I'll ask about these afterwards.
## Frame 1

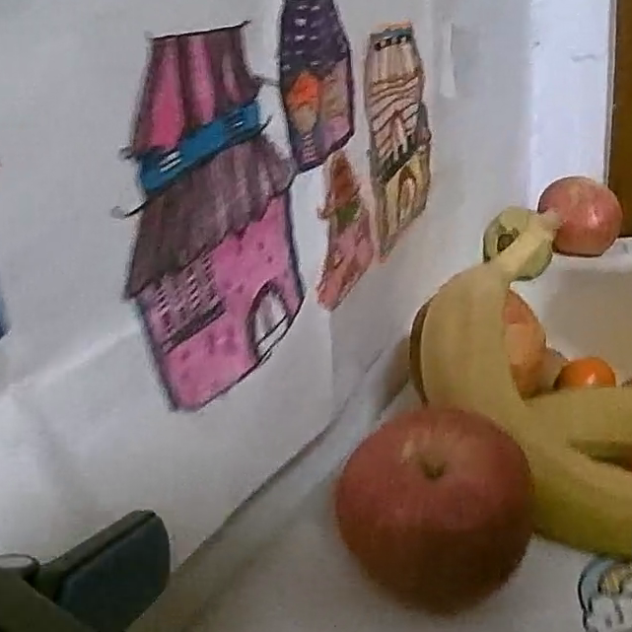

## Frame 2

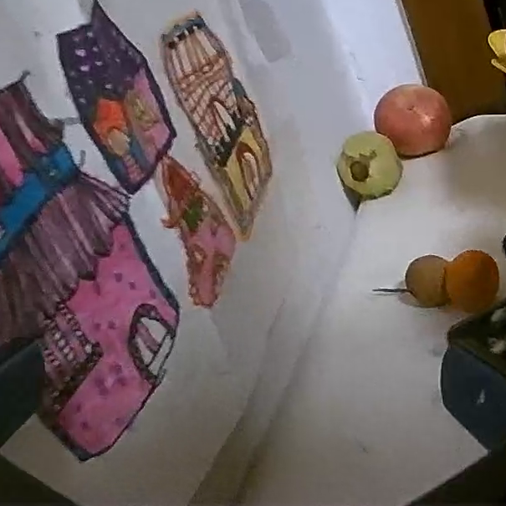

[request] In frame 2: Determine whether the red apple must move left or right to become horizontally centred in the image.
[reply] Left.
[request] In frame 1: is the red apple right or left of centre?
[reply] Right.
